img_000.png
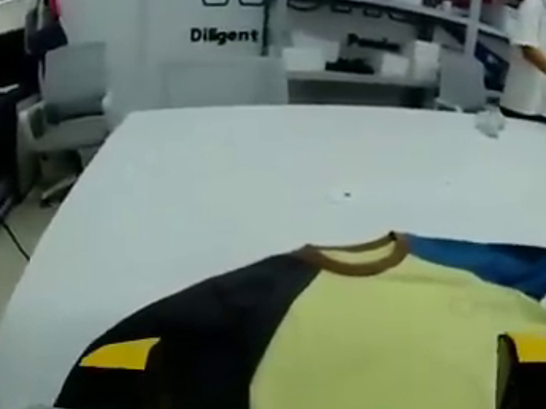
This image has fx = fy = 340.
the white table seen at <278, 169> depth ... 0.62 metres
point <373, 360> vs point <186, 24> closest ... point <373, 360>
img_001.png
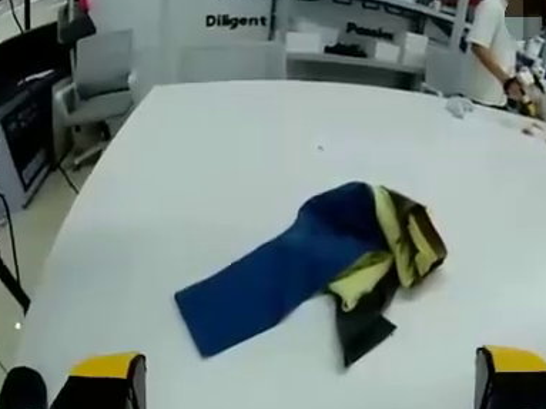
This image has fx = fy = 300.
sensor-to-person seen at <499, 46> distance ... 1.08 metres
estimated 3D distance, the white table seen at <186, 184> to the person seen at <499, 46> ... 1.64 metres
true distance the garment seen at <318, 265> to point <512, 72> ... 1.67 metres
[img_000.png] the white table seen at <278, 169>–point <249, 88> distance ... 0.59 metres
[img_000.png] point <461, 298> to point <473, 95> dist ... 2.40 metres
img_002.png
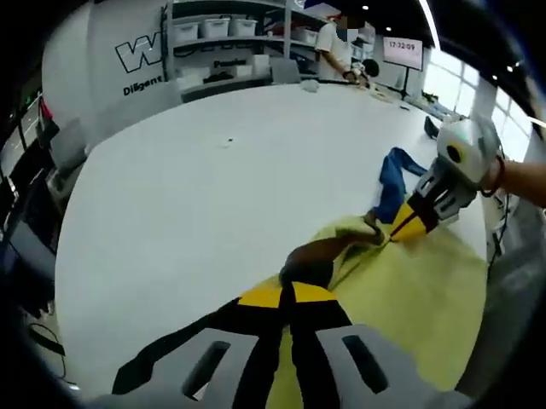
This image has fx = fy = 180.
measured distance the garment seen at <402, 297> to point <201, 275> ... 0.22 metres
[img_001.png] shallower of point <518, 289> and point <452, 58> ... point <518, 289>
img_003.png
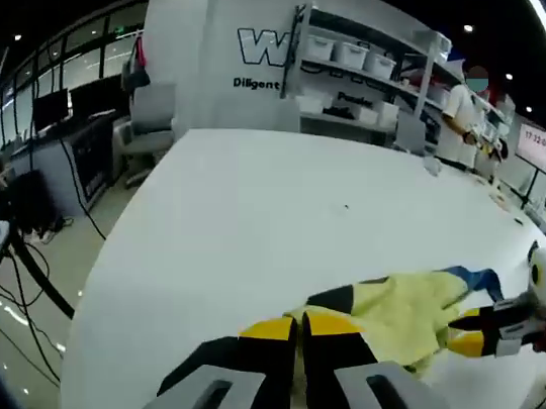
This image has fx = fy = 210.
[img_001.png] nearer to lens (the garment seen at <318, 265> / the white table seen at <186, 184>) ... the garment
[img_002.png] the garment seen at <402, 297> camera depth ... 0.14 metres
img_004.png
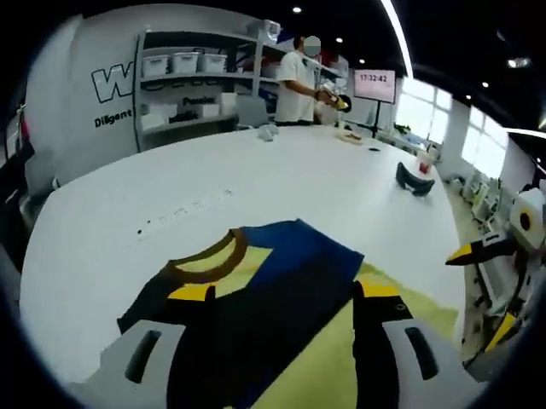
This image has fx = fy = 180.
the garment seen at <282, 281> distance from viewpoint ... 0.23 metres
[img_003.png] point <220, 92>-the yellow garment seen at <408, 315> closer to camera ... the yellow garment seen at <408, 315>
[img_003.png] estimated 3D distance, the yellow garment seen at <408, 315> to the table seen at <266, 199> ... 0.34 metres
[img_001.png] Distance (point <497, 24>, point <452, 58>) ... 1.12 metres
